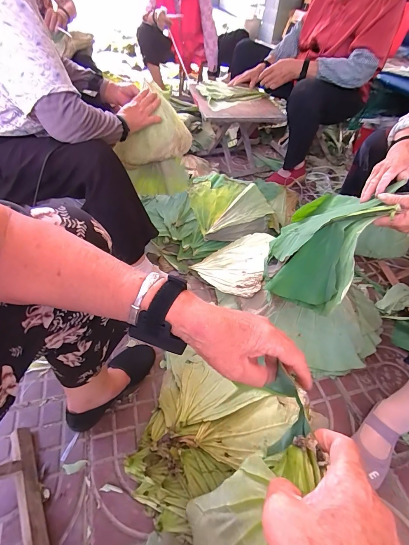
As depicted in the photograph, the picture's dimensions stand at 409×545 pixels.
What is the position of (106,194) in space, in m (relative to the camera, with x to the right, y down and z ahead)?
(-0.232, -0.185, 0.687)

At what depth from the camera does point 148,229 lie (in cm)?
78.5

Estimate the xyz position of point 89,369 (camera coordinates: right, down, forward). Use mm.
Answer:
(-199, 165, 506)

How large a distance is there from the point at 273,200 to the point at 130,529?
1.06 m

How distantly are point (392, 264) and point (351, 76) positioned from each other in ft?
2.38

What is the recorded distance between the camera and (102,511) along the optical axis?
0.57m

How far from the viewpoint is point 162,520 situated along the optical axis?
543 millimetres

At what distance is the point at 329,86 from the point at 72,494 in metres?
1.47

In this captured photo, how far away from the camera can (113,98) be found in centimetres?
91.8

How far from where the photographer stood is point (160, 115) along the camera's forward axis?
897 millimetres

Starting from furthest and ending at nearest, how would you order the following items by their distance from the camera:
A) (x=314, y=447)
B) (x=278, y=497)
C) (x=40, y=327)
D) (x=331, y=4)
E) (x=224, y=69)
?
(x=224, y=69) → (x=331, y=4) → (x=40, y=327) → (x=314, y=447) → (x=278, y=497)

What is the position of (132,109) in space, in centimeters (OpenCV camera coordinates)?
(-20.7, -46.6, 82.1)

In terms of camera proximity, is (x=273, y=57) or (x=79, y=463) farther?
(x=273, y=57)

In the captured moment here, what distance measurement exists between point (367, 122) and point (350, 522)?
1800 millimetres

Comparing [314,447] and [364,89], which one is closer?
[314,447]

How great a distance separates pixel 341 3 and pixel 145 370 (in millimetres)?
1453

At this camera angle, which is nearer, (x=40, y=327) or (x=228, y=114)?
(x=40, y=327)

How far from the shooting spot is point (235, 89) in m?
1.33

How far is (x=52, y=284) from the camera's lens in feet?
0.95

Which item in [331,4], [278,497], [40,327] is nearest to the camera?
[278,497]

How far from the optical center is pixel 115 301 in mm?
292

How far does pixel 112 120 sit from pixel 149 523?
874 millimetres

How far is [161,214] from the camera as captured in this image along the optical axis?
1.09 meters
